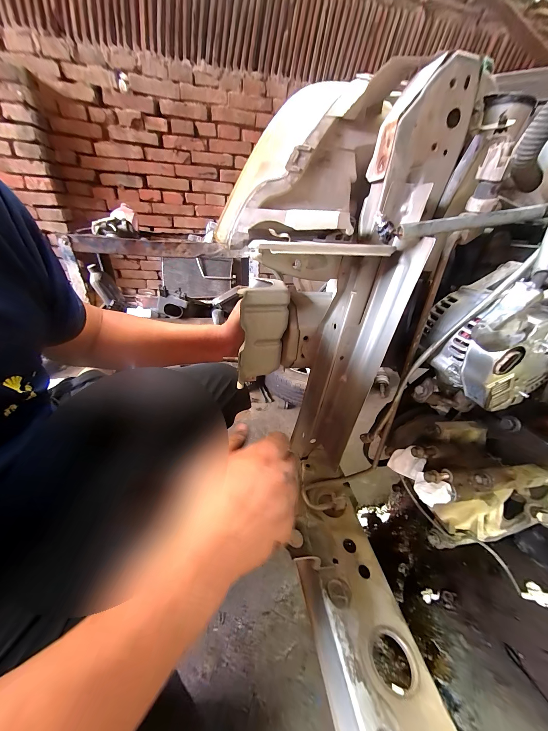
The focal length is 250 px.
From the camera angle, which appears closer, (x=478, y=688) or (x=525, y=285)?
(x=525, y=285)

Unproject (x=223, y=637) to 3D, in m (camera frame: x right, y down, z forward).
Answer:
(-0.122, 0.656, 0.611)

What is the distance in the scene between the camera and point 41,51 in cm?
108.4

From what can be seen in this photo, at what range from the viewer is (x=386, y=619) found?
27.9cm

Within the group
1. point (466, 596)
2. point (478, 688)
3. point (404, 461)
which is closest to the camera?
point (404, 461)

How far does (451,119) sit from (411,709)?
53.5cm

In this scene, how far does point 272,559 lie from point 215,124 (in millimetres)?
1932

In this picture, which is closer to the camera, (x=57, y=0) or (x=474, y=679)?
(x=474, y=679)

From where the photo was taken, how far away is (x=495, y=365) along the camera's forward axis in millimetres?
252

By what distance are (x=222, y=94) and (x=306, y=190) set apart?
1.553 meters

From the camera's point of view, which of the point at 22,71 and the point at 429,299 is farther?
the point at 22,71

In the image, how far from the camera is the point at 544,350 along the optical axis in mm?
252

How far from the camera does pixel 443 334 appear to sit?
0.303m

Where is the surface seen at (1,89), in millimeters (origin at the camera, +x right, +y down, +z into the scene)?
(-1125, -1137, 1044)

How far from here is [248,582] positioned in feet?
2.316

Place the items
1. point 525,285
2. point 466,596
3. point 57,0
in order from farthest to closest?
point 57,0
point 466,596
point 525,285

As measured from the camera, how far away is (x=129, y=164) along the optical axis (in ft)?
4.352

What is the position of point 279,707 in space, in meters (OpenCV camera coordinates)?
(0.011, 0.715, 0.529)

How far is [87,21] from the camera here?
106.6 centimetres

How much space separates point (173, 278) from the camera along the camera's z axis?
1.609 metres

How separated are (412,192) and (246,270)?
1415mm

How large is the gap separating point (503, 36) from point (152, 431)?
2.592m

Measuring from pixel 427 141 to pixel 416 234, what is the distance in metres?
0.087
